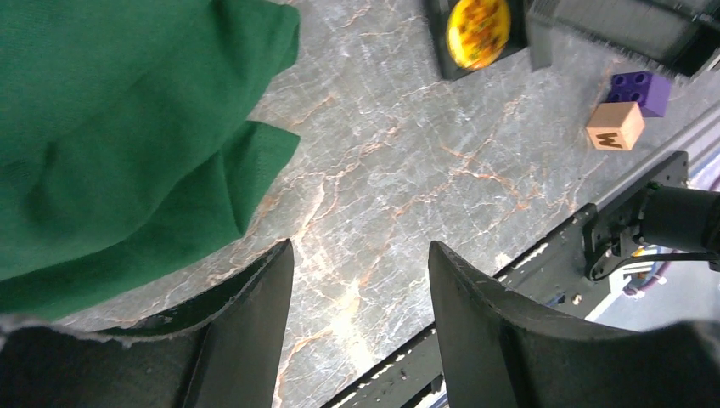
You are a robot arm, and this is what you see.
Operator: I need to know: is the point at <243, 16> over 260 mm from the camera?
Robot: No.
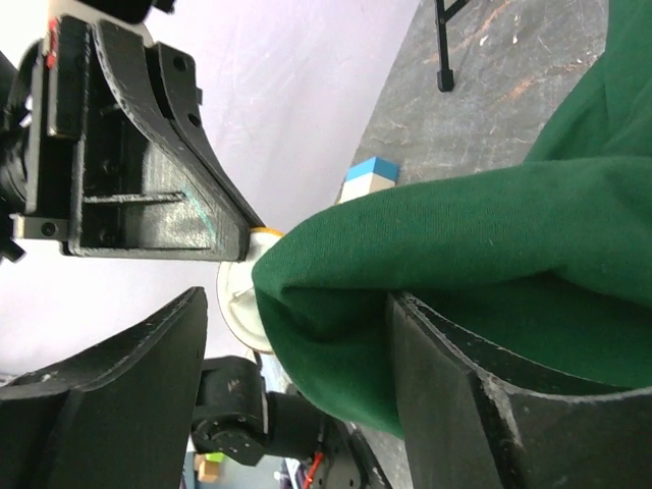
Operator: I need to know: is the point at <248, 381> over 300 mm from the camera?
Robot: Yes.
